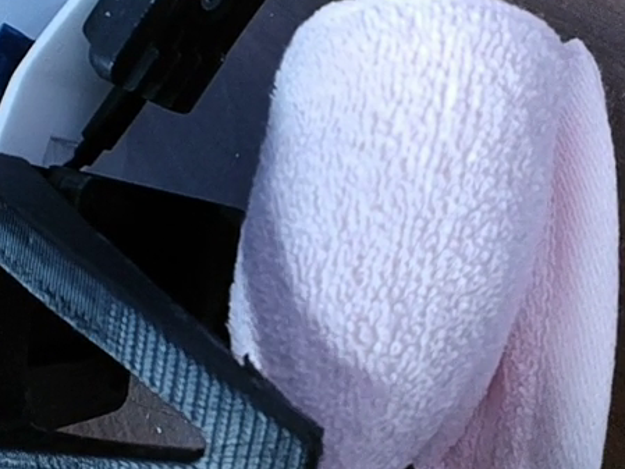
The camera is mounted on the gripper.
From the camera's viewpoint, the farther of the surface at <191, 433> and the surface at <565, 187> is the surface at <191, 433>.
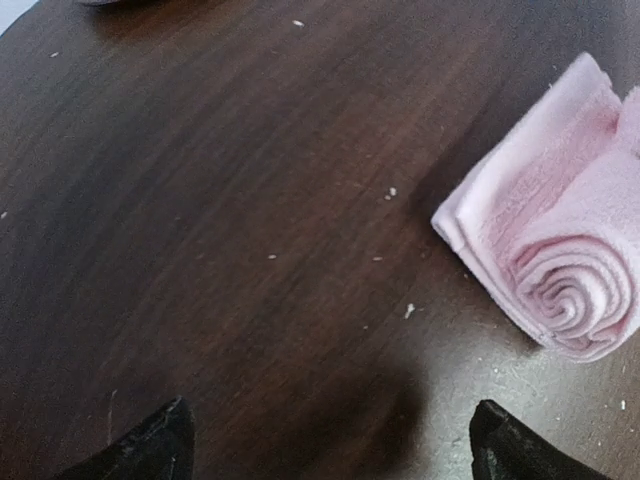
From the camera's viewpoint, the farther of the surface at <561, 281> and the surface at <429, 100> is the surface at <429, 100>.
